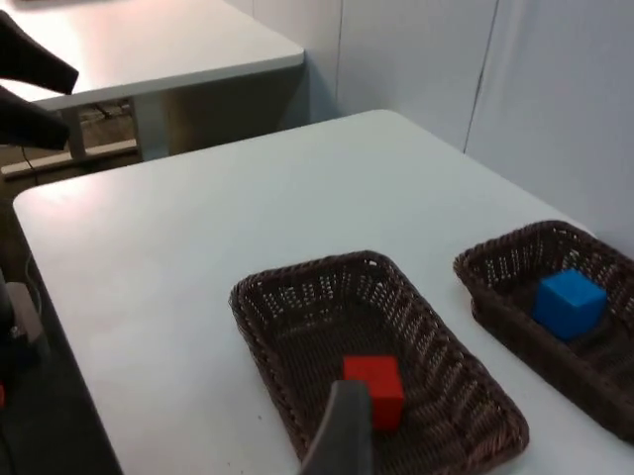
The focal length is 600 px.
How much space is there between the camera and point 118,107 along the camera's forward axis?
8.937ft

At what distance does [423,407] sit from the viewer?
1.918 feet

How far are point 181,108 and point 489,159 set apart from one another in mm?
1371

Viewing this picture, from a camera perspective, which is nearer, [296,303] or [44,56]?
[44,56]

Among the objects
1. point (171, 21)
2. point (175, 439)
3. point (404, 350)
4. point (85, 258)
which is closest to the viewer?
point (175, 439)

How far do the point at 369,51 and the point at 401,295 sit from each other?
0.672 meters

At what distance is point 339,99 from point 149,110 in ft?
1.371

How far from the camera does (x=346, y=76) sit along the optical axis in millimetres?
1255

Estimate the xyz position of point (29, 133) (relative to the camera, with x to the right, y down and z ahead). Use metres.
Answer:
(-0.194, -0.083, 0.414)

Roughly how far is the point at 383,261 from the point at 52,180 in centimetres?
190.1

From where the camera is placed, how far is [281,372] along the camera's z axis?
0.557 m

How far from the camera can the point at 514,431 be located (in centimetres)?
50.2

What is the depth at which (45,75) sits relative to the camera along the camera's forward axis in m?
0.484

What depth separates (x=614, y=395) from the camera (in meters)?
0.541

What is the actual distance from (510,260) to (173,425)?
16.69 inches

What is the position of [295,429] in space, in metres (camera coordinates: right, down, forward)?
(-0.017, 0.145, 0.500)

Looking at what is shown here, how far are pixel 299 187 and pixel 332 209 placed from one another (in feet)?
0.243

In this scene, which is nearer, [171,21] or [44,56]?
[44,56]

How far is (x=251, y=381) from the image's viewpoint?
614 millimetres

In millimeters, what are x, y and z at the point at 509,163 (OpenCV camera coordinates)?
(305, -143, 955)

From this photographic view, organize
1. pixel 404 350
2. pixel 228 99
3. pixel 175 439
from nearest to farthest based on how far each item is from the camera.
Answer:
pixel 175 439 < pixel 404 350 < pixel 228 99

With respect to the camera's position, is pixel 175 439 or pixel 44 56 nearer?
pixel 44 56

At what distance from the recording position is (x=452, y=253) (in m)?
0.806
